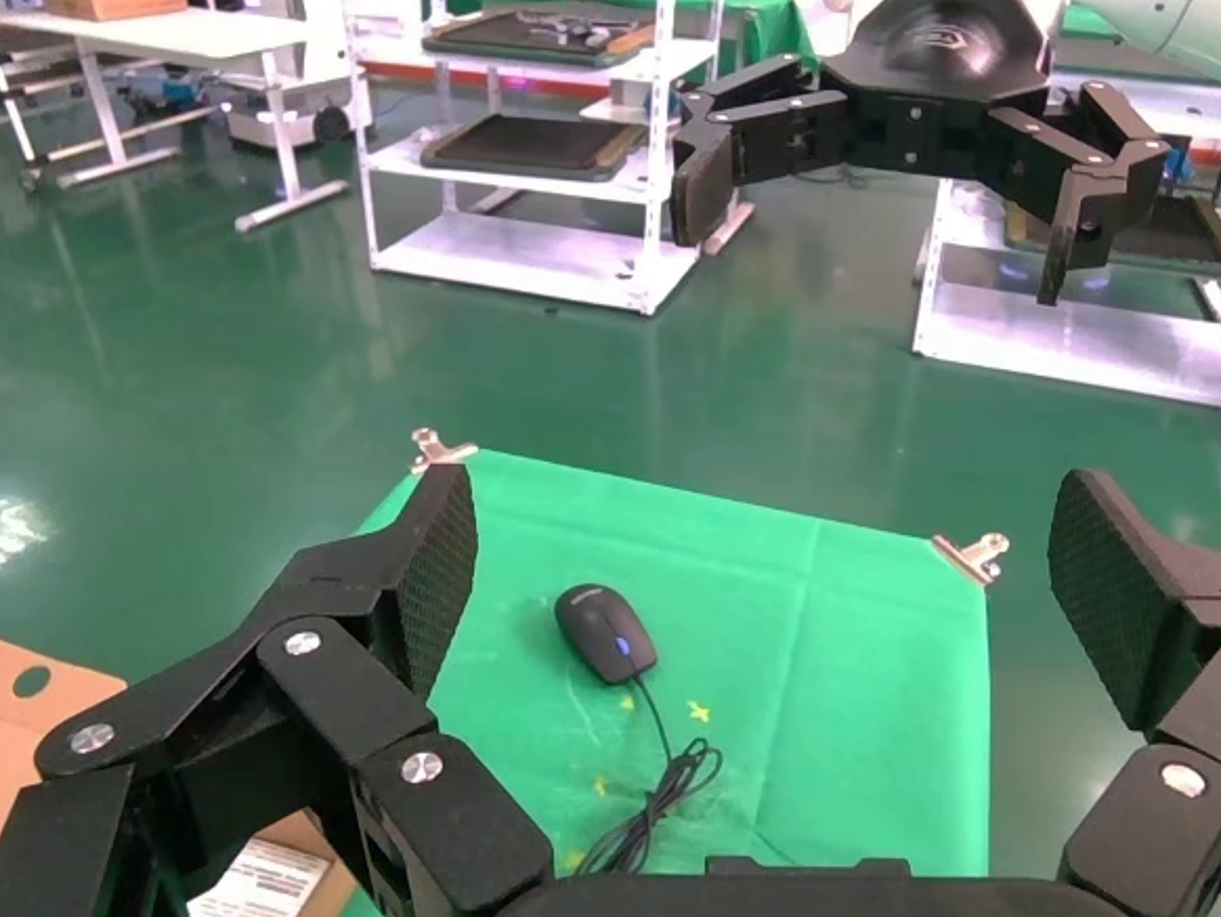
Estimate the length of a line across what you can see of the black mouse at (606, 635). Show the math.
True span ≈ 8.8 cm
Edge pixels: (575, 585), (632, 676)
Apparent span = √((632 - 575)² + (676 - 585)²) = 107 px
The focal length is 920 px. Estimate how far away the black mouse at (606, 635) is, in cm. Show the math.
Distance from the camera = focal length · true span / apparent span = 920 · 8.8 / 107 = 75.7 cm
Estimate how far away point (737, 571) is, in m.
0.82
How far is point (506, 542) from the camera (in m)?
0.84
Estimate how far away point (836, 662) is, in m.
0.74
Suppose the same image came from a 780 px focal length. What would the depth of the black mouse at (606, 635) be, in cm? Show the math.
Distance from the camera = focal length · true span / apparent span = 780 · 8.8 / 107 = 64.1 cm
